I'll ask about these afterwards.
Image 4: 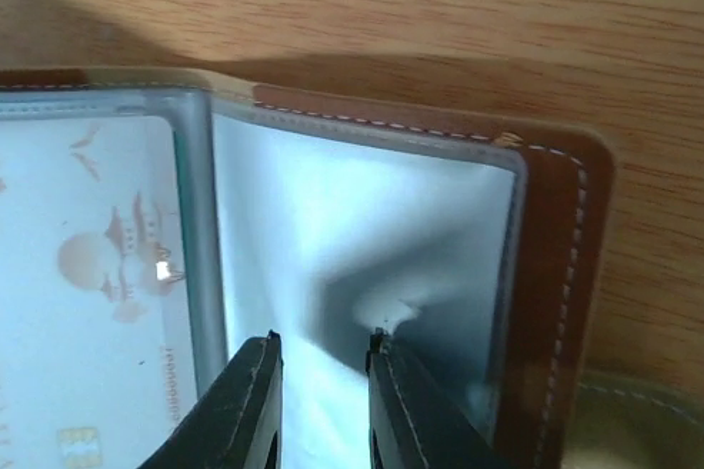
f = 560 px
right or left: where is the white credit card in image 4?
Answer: left
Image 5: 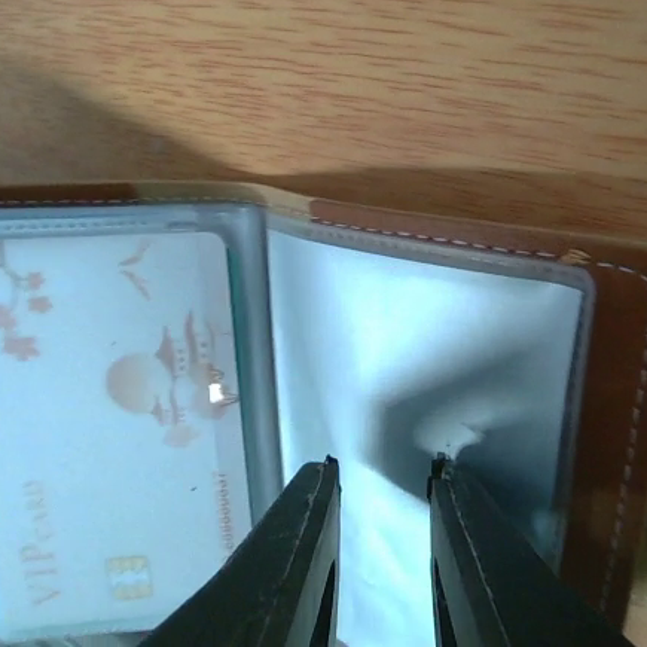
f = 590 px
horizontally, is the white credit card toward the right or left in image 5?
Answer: left
